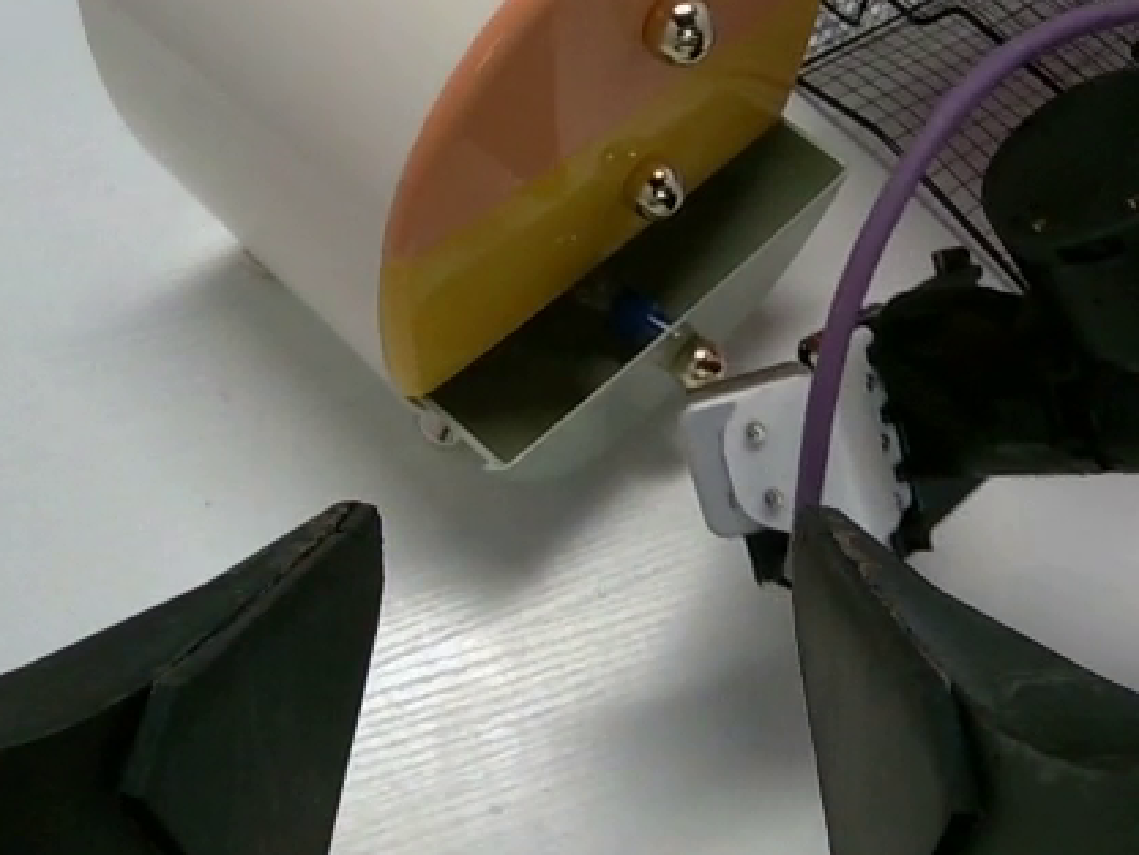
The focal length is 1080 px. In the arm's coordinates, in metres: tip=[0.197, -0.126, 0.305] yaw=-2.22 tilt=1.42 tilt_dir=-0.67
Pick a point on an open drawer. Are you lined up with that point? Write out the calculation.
Open drawer: pixel (591, 386)
Spot straight below the gripper: (488, 852)
Error right in the picture ≈ 0.024 m
Error up in the picture ≈ 0.151 m
Picture right, in the arm's axes = (cos(yaw), sin(yaw)) = (cos(-2.22), sin(-2.22)) = (-0.605, -0.797)
Picture up, in the arm's axes = (-sin(yaw), cos(yaw)) = (0.797, -0.605)
Move = error right × picture right + error up × picture up = 0.024 × (-0.605, -0.797) + 0.151 × (0.797, -0.605) = (0.106, -0.110) m
Target = tip + move = (0.197, -0.126) + (0.106, -0.110) = (0.303, -0.236) m
Distance to move = √(0.106² + (-0.110)²) = 0.153 m
Lined up (within 0.02 m)? 0.153 ≥ 0.02, so no
